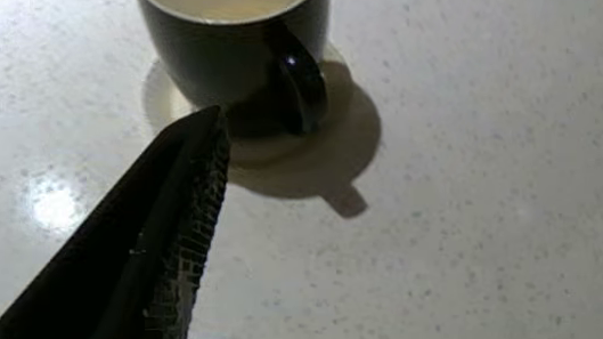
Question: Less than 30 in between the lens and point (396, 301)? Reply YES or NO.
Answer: YES

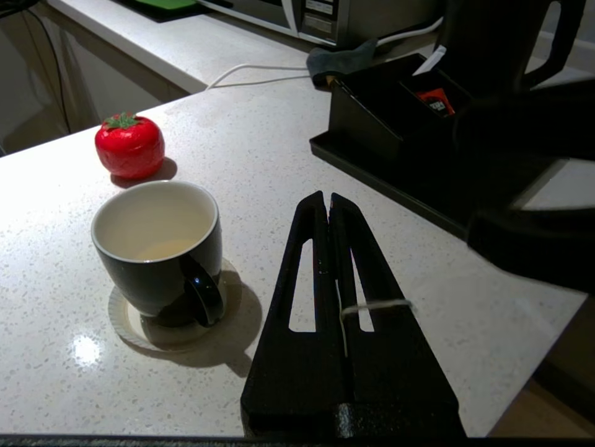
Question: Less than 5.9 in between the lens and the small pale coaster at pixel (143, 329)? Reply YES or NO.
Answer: NO

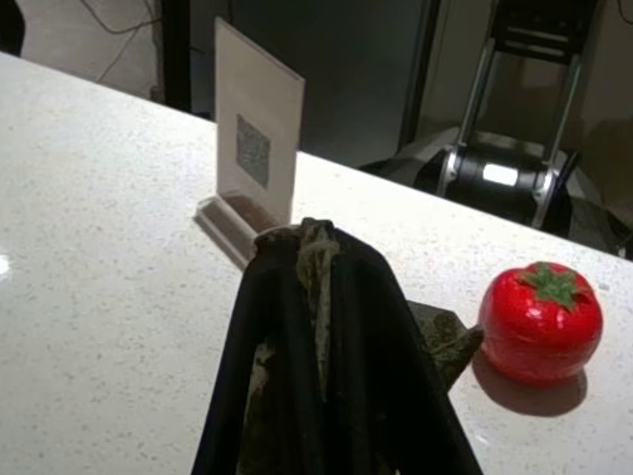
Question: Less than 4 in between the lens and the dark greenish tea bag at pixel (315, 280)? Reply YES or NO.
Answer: NO

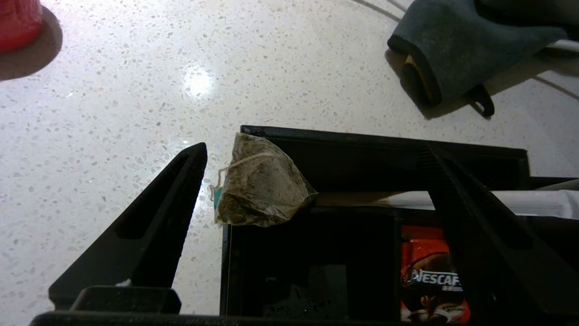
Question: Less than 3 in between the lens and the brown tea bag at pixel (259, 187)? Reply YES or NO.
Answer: NO

